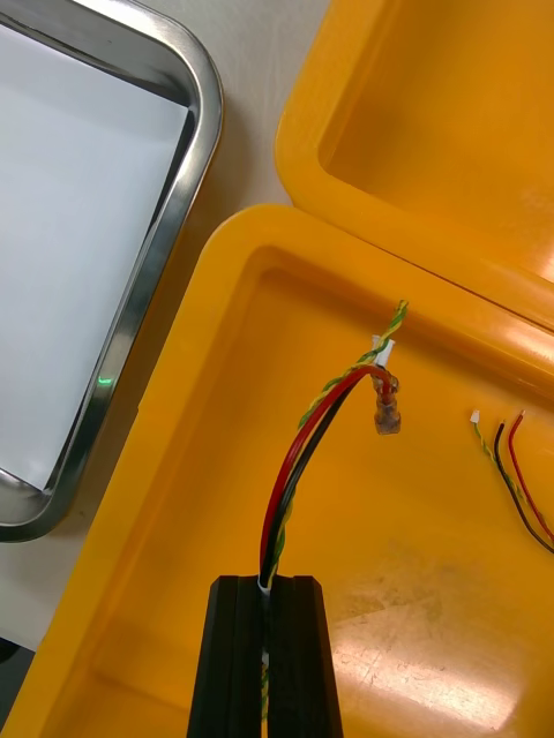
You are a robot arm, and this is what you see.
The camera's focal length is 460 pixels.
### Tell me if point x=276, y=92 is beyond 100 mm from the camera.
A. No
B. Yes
B. Yes

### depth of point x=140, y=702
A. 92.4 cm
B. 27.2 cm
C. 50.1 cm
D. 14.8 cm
B. 27.2 cm

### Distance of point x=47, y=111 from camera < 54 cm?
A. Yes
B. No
A. Yes

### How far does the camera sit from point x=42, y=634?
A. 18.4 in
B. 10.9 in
B. 10.9 in

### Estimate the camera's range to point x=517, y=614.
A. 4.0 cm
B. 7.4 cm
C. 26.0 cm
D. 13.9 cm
C. 26.0 cm

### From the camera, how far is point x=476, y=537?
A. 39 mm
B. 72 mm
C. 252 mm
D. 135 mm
C. 252 mm

